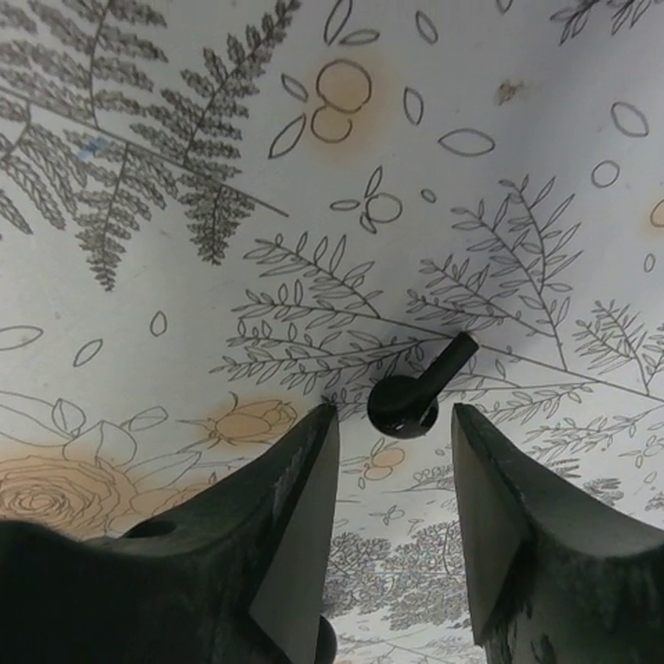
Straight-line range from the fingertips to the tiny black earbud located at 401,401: 0.008 meters.
